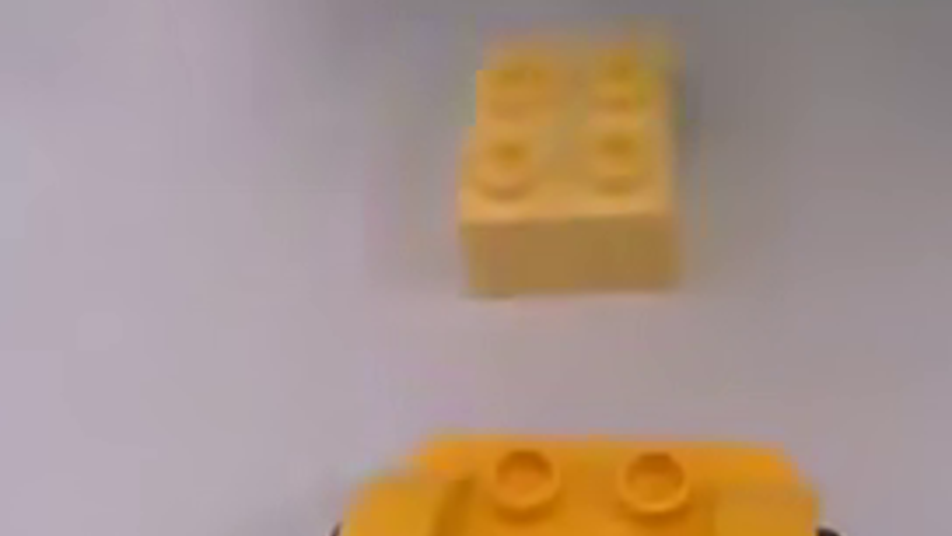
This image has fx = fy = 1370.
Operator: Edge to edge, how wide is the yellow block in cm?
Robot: About 3.2 cm.
